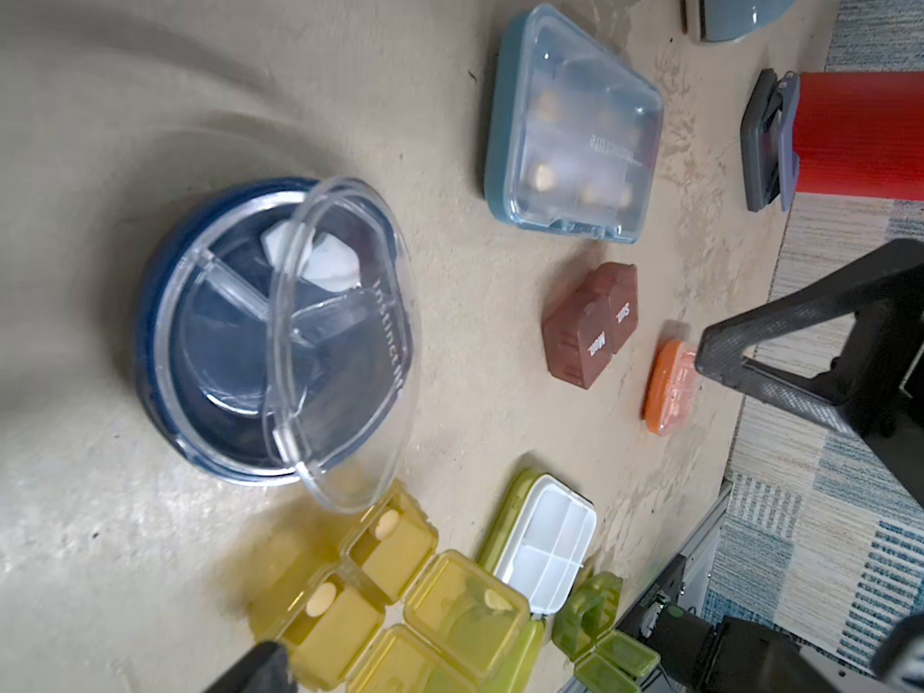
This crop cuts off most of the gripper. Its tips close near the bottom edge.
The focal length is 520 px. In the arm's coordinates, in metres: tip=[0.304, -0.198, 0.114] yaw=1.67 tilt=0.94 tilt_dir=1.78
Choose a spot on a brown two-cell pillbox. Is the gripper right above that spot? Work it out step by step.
Brown two-cell pillbox: at (591, 328)
Spot straight below the gripper: (265, 492)
Offset right in the picture: about 0.147 m
Offset up in the picture: about 0.012 m
Picture right, in the arm's axes = (cos(yaw), sin(yaw)) = (cos(1.67), sin(1.67)) = (-0.099, 0.995)
Picture up, in the arm's axes = (-sin(yaw), cos(yaw)) = (-0.995, -0.099)
Move = offset right * picture right + offset up * picture up = 0.147 * (-0.099, 0.995) + 0.012 * (-0.995, -0.099) = (-0.026, 0.145) m
Goal = tip + move = (0.304, -0.198) + (-0.026, 0.145) = (0.278, -0.053) m
Distance to move = sqrt((-0.026)^2 + 0.145^2) = 0.147 m
Lined up (within 0.02 m)? 0.147 >= 0.02, so no
